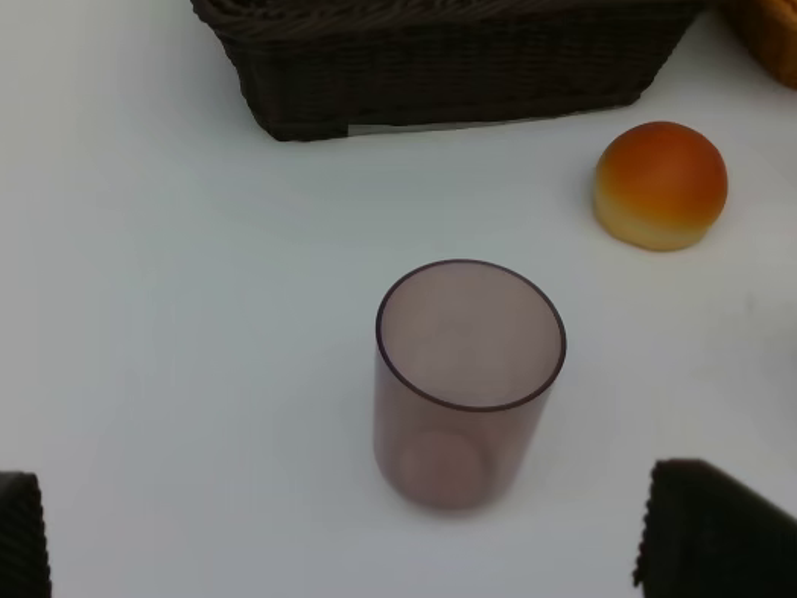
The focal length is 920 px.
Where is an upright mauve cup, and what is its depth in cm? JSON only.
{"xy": [470, 379], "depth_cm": 39.4}
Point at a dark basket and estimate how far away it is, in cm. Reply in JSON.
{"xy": [463, 69], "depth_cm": 50.1}
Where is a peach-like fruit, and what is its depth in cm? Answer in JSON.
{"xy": [660, 183], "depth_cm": 45.7}
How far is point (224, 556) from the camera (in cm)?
37.9
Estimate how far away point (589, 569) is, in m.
0.38
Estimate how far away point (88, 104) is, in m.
0.56
